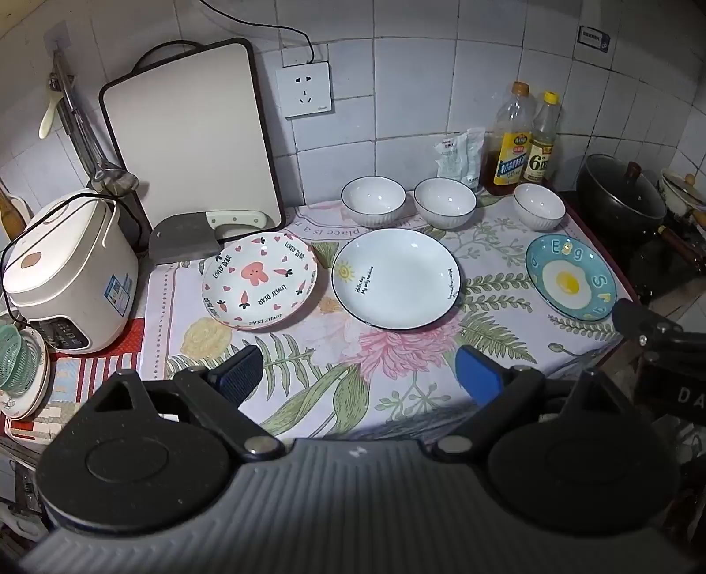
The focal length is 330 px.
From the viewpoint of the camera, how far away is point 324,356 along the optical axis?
46.0 centimetres

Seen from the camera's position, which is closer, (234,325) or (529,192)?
(234,325)

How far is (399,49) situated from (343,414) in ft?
1.852

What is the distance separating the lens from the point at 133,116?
0.405 meters

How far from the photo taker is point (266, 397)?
422 millimetres

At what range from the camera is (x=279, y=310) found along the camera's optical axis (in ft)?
1.664

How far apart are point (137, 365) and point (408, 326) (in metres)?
0.442

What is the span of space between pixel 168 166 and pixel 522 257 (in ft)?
2.147

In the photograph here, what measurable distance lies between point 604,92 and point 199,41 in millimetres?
881

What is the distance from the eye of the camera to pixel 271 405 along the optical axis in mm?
415

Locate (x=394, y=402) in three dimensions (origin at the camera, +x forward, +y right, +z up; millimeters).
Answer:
(413, 50, -170)

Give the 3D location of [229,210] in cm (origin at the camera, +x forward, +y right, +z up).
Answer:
(56.7, -23.2, 11.3)

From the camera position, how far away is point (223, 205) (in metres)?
0.558

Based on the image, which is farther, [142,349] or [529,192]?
[529,192]

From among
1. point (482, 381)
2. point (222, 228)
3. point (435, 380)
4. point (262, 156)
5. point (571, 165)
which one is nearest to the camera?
point (482, 381)

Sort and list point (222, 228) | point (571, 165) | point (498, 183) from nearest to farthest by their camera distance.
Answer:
point (222, 228) → point (498, 183) → point (571, 165)

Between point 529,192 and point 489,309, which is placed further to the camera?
point 529,192

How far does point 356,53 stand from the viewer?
45.3 cm

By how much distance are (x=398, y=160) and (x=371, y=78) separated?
0.610 feet

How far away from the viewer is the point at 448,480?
50 millimetres

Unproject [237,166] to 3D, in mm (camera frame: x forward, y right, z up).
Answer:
(520, -203, 181)

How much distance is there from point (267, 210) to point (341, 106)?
0.751ft

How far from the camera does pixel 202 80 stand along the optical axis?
40.5cm
